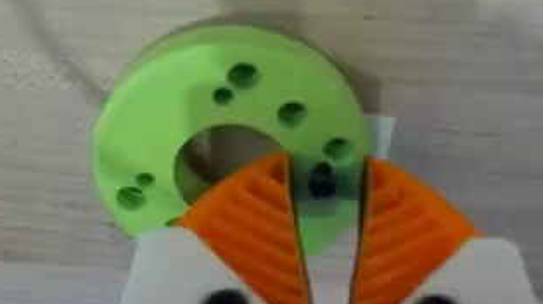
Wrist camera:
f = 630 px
How far away from the viewer does the surface at <101, 145> sit? -> about 8.0 inches
Judge whether the surface at <28, 31> lies more than 20 inches away from the camera. True or false? -> false
How far away from the viewer does the surface at <502, 45> sit? -> about 7.8 inches
Check whether the distance from the camera to the surface at <127, 4> exceeds 10 inches. True or false? -> false
What is the depth value of the surface at <329, 130>? -> about 8.1 inches
From where this photo was taken, how far away is the surface at <464, 78>? -> about 8.1 inches
Between the surface at <329, 130> and the surface at <502, 45>, what's the distance? -> about 2.4 inches
